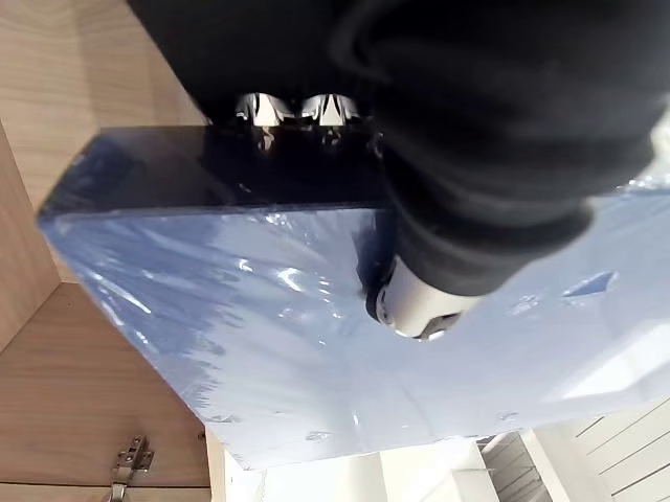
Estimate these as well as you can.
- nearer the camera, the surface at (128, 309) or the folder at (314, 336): the surface at (128, 309)
